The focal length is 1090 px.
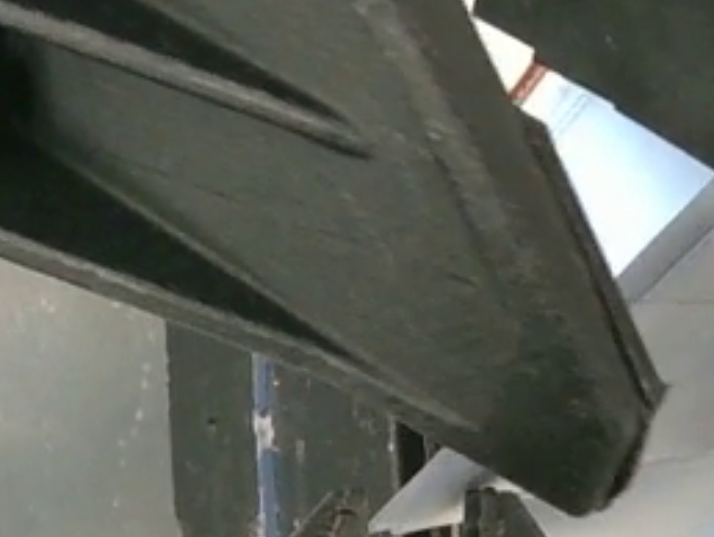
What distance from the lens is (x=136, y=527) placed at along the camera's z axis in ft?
1.270

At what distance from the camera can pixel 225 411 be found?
333 millimetres

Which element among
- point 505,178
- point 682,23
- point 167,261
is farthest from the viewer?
point 682,23

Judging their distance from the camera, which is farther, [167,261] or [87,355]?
[87,355]

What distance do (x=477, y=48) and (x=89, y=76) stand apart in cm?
4.1

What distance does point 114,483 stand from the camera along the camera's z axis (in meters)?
0.406

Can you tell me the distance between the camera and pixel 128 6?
0.326 ft

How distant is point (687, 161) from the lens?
0.189 metres

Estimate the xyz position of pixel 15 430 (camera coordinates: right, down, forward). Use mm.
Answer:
(-157, 76, 513)

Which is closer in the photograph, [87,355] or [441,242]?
[441,242]

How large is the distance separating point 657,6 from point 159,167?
8.4 cm

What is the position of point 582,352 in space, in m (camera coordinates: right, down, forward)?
(0.018, 0.007, 0.087)

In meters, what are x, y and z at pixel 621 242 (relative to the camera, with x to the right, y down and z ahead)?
(0.049, -0.005, 0.201)

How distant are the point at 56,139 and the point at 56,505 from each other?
1.230ft

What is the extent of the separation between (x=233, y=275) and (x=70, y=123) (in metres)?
0.023

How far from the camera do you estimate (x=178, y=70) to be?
95 millimetres

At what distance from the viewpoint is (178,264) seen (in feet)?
0.353

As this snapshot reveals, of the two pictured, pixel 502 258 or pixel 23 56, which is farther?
pixel 23 56

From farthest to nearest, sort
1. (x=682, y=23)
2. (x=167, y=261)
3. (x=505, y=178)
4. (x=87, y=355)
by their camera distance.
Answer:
1. (x=87, y=355)
2. (x=682, y=23)
3. (x=167, y=261)
4. (x=505, y=178)

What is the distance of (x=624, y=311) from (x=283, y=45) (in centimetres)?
3.6

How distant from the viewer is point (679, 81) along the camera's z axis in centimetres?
15.9

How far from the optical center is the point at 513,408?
0.092 metres
